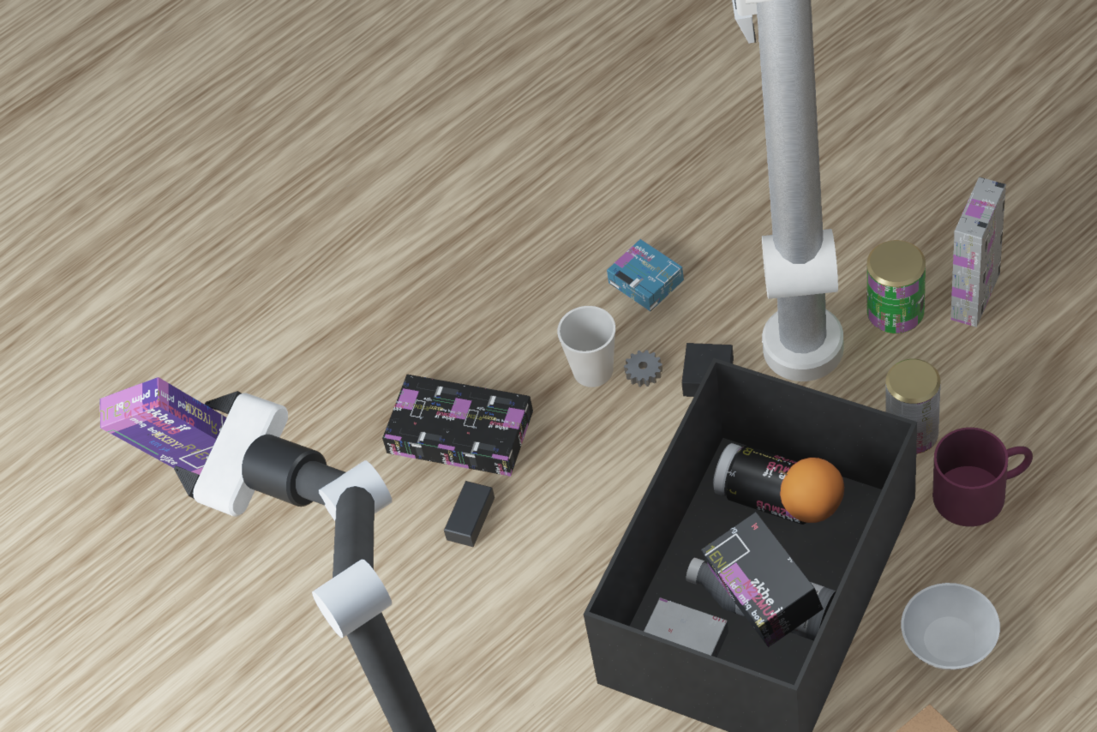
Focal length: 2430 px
Prompt: how far away is the cup at pixel column 589, row 344 from the camera in this shot
Report lengths in m.
Response: Around 3.15 m

Prompt: Is the box at pixel column 645, row 274 more distant from the camera than 1 m? True or false?
Response: True

Prompt: Could you estimate how far the jar at pixel column 752, row 479 is from the camera, in m?
Response: Around 2.95 m

Prompt: what is distance of the surface at column 75, row 351 to the camera
Report lengths in m.
Response: Around 3.27 m

Prompt: From the box at pixel column 645, row 274, how far is the jar at pixel column 752, row 479, in m?
Response: Around 0.38 m

Prompt: What depth would a depth sensor at the camera report for the surface at column 812, row 165, in m?
Response: Around 2.85 m

